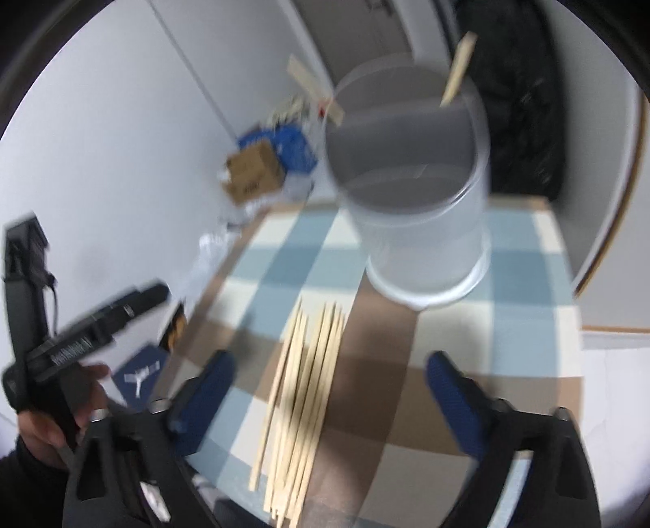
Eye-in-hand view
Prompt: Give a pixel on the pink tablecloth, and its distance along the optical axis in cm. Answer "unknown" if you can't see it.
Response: unknown

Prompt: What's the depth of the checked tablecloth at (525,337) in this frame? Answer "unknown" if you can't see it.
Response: approx. 14.7 centimeters

